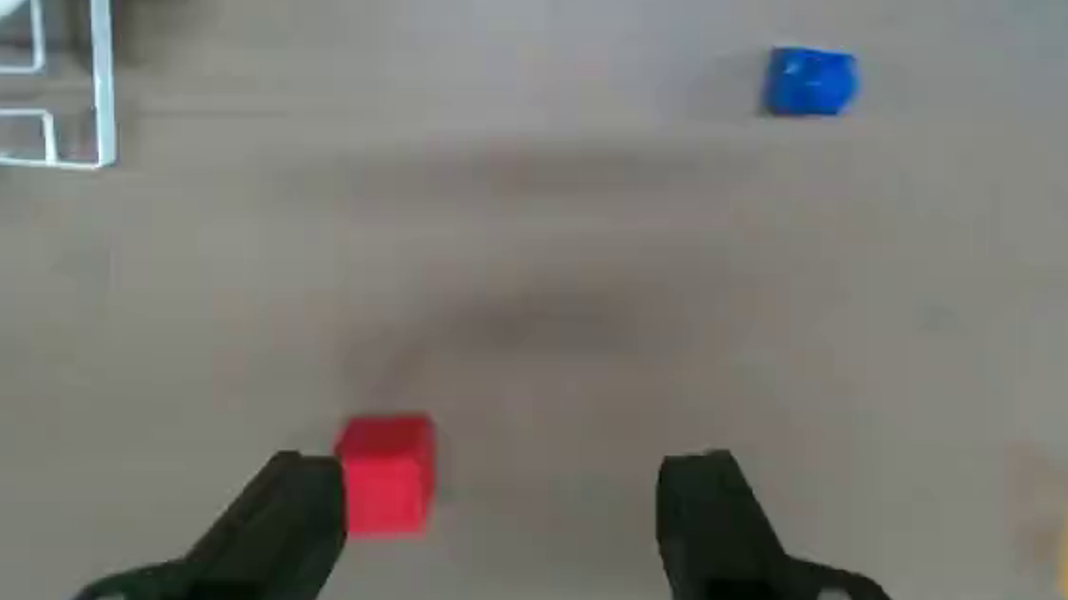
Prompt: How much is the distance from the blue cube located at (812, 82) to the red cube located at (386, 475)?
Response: Roughly 30 centimetres.

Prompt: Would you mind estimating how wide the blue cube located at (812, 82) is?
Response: About 3 centimetres across.

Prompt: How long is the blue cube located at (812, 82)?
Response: Approximately 5 centimetres.

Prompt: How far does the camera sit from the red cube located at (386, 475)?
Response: 39 centimetres, roughly.

